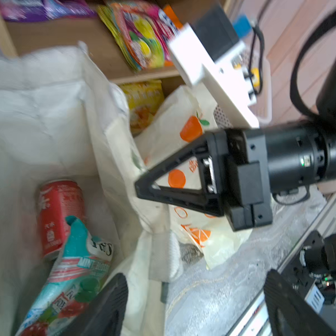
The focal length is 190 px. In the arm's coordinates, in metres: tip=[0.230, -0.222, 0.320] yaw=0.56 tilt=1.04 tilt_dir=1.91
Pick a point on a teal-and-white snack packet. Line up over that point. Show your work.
Teal-and-white snack packet: pixel (74, 270)
Going straight down, the gripper lands at: (163, 286)
Gap right in the picture ≈ -0.086 m
Gap up in the picture ≈ 0.019 m
Picture right, in the arm's axes = (cos(yaw), sin(yaw)) = (cos(0.56), sin(0.56)) = (0.847, 0.531)
Picture up, in the arm's axes = (-sin(yaw), cos(yaw)) = (-0.531, 0.847)
Move = gap right × picture right + gap up × picture up = -0.086 × (0.847, 0.531) + 0.019 × (-0.531, 0.847) = (-0.083, -0.030) m
Goal = tip + move = (0.230, -0.222) + (-0.083, -0.030) = (0.147, -0.252) m
Distance to move = √((-0.083)² + (-0.030)²) = 0.088 m
Lined up to begin with (within 0.02 m)? 0.088 ≥ 0.02, so no
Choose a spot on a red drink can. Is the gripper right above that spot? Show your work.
Red drink can: pixel (58, 215)
Going straight down, the gripper lands at: (163, 286)
Gap right in the picture ≈ -0.135 m
Gap up in the picture ≈ 0.093 m
Picture right, in the arm's axes = (cos(yaw), sin(yaw)) = (cos(0.56), sin(0.56)) = (0.847, 0.531)
Picture up, in the arm's axes = (-sin(yaw), cos(yaw)) = (-0.531, 0.847)
Move = gap right × picture right + gap up × picture up = -0.135 × (0.847, 0.531) + 0.093 × (-0.531, 0.847) = (-0.164, 0.007) m
Goal = tip + move = (0.230, -0.222) + (-0.164, 0.007) = (0.066, -0.215) m
Distance to move = √((-0.164)² + 0.007²) = 0.164 m
Lined up (within 0.02 m)? 0.164 ≥ 0.02, so no
